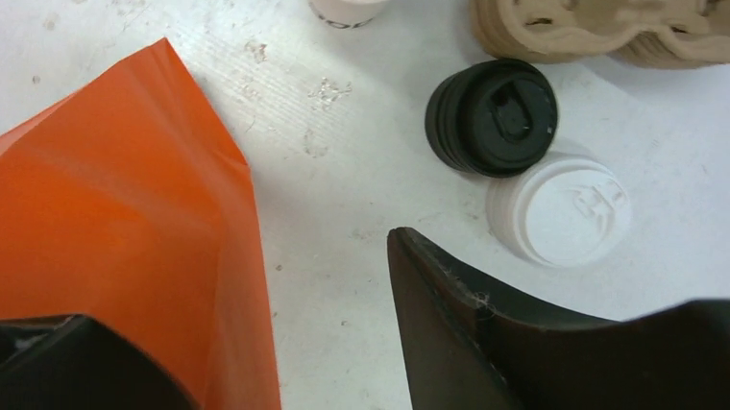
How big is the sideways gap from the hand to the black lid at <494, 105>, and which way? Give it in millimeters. Right by 129 mm.
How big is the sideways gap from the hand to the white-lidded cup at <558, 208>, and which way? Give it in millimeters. Right by 182 mm.
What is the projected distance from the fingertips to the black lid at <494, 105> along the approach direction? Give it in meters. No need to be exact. Roughly 0.15 m.
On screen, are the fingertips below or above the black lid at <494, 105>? Below.
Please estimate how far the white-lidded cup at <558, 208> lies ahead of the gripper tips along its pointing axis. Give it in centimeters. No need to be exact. Roughly 10 cm.
